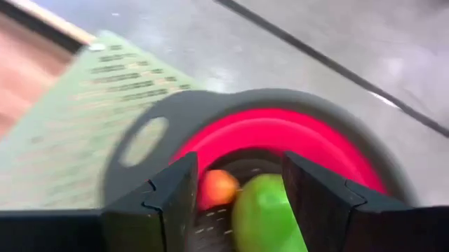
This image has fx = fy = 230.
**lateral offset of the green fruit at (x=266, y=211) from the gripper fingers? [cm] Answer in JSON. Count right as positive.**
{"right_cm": 1.8}

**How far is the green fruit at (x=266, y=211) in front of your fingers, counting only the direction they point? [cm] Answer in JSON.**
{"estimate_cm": 2.3}

